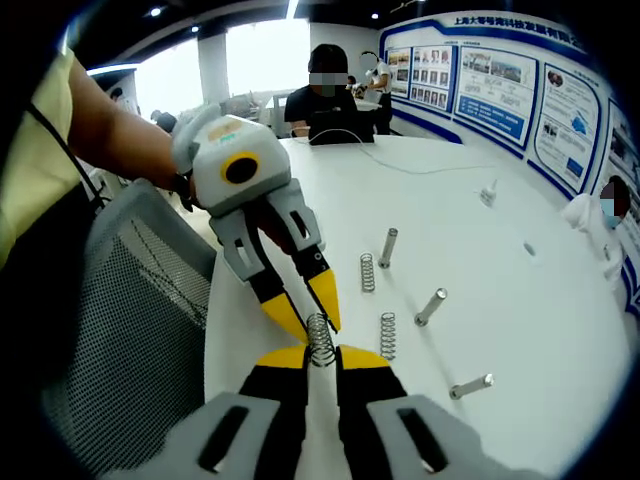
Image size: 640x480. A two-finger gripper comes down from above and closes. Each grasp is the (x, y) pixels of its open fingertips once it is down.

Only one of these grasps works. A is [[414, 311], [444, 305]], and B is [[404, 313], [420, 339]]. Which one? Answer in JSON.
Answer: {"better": "A", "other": "misses"}

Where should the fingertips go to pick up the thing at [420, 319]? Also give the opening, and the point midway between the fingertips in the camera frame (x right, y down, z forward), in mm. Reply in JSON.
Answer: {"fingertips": [[419, 298], [442, 317]], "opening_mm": 34, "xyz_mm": [113, 64, 195]}

